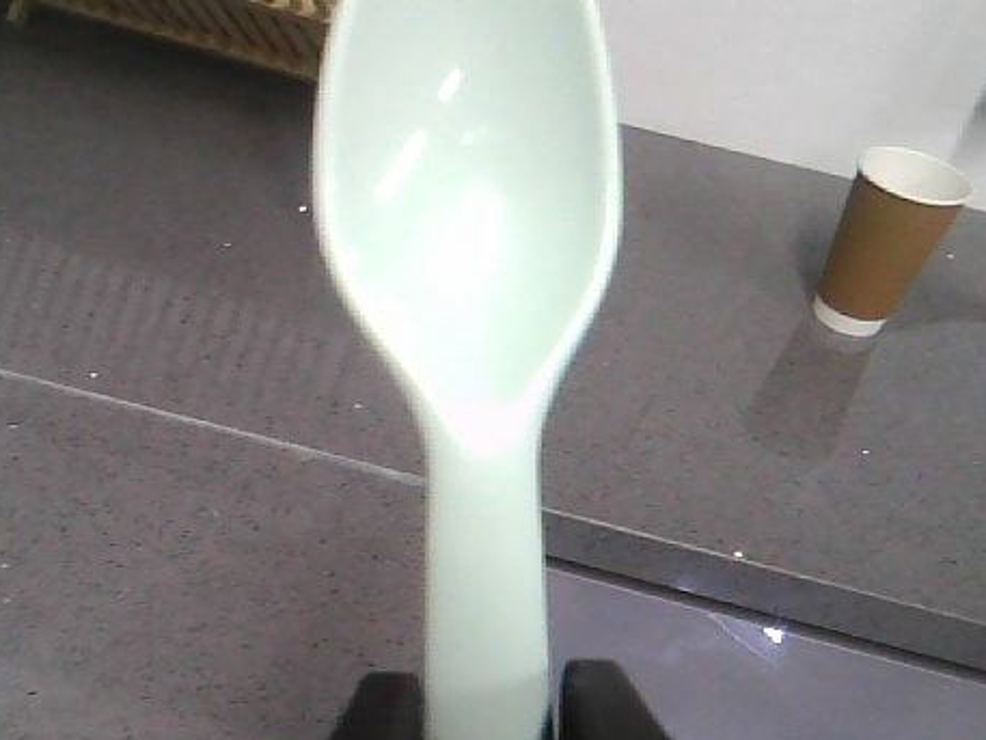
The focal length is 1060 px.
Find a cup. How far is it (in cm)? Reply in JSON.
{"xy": [907, 195], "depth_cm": 84.8}
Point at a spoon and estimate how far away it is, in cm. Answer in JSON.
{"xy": [467, 124], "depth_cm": 14.4}
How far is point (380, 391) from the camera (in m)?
0.73
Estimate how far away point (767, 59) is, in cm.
104.9
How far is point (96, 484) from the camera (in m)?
0.63
